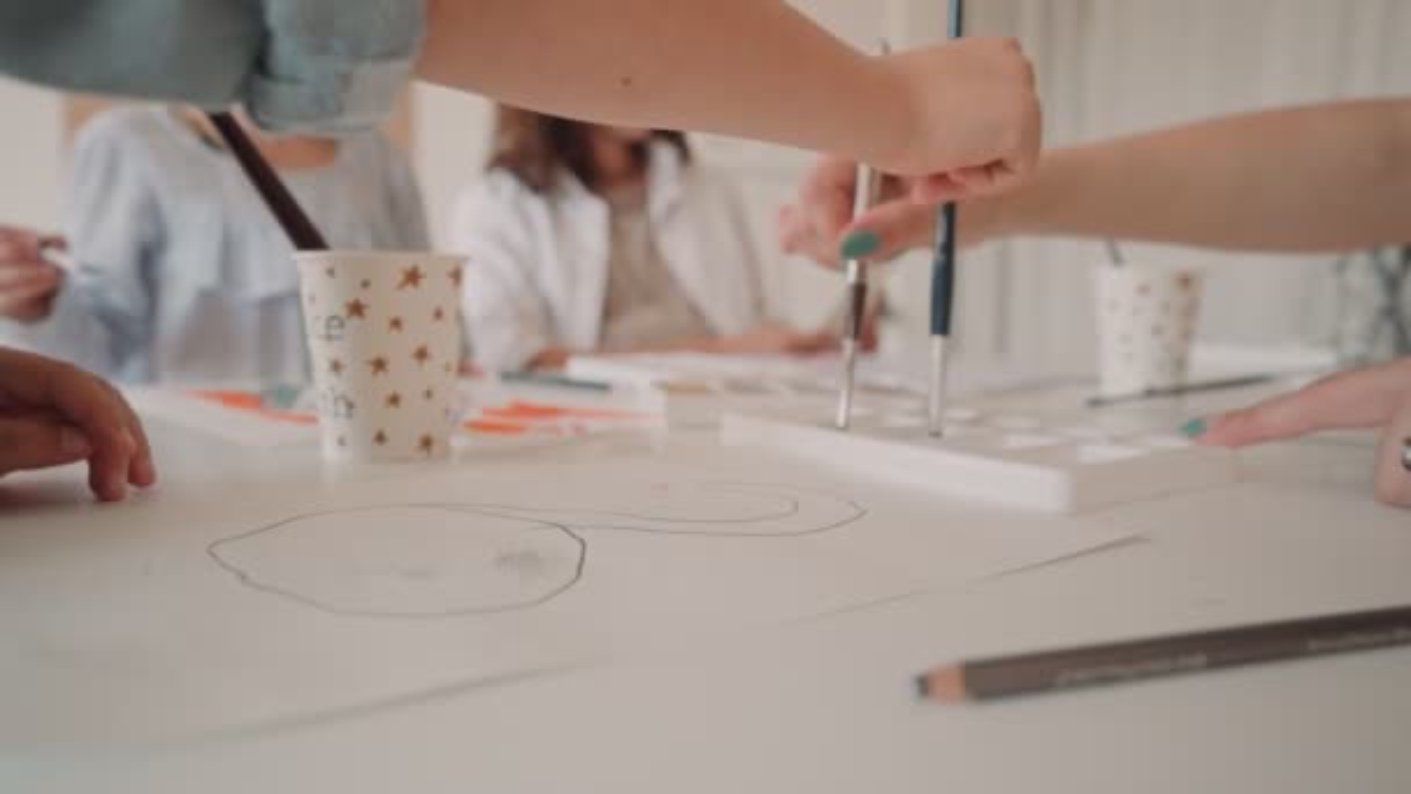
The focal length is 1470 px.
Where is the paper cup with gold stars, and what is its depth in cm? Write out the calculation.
Position in the image: (384, 351)
Opposite edges: (372, 254), (395, 460)
Size in the image = sqrt((395 - 372)^2 + (460 - 254)^2) = 207 px
True size ≈ 8.7 cm
Depth = focal length * true size / size in the image = 1470 * 8.7 / 207 = 61.8 cm
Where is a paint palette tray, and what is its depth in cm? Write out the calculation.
Position in the image: (996, 456)
Opposite edges: (722, 432), (1238, 474)
Size in the image = sqrt((1238 - 722)^2 + (474 - 432)^2) = 518 px
True size ≈ 20.9 cm
Depth = focal length * true size / size in the image = 1470 * 20.9 / 518 = 59.3 cm
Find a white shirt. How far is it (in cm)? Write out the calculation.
Position in the image: (576, 254)
Opposite edges: (467, 275), (748, 240)
Size in the image = sqrt((748 - 467)^2 + (275 - 240)^2) = 283 px
True size ≈ 30.2 cm
Depth = focal length * true size / size in the image = 1470 * 30.2 / 283 = 156.9 cm
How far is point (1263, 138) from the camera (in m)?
0.821
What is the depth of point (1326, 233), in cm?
86.4
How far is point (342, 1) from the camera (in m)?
0.434
